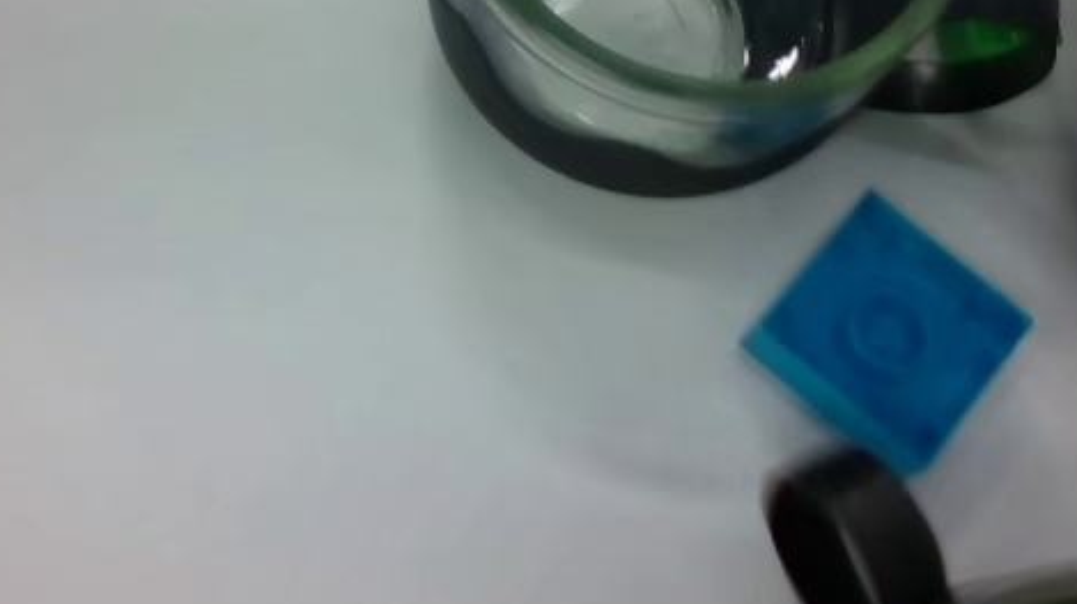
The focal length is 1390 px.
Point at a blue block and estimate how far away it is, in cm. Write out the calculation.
Pixel: (885, 334)
Endpoints: (804, 269), (972, 403)
Size in the image = sqrt((972 - 804)**2 + (403 - 269)**2) = 215 px
Real size ~ 3.2 cm
Depth = focal length * real size / size in the image = 1390 * 3.2 / 215 = 20.7 cm
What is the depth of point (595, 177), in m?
0.213
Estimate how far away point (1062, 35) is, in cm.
25.0
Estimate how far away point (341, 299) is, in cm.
22.0
